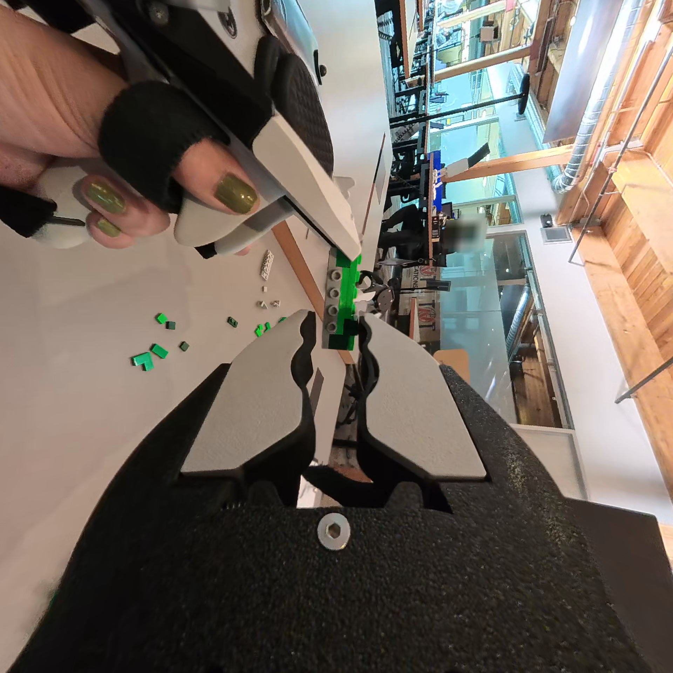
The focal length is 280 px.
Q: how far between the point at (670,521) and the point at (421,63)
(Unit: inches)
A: 280.8
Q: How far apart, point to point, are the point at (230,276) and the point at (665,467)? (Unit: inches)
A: 177.3
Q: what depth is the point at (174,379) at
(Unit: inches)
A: 11.5
